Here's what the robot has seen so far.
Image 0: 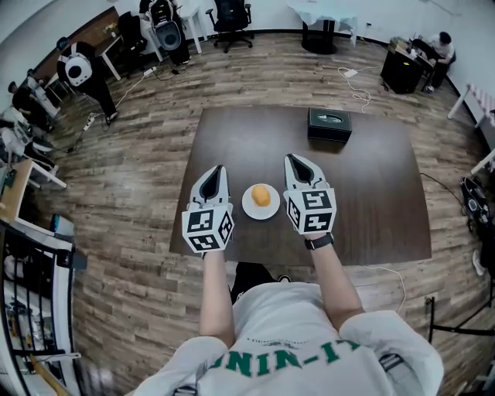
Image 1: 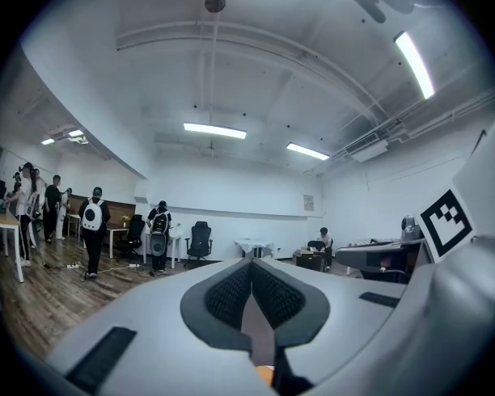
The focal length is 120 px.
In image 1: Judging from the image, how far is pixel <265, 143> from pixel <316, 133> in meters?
Looks like 1.48m.

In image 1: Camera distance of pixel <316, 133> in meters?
Estimated at 2.81m.

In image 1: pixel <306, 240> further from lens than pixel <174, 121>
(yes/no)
yes

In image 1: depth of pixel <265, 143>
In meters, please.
About 3.39m from the camera.

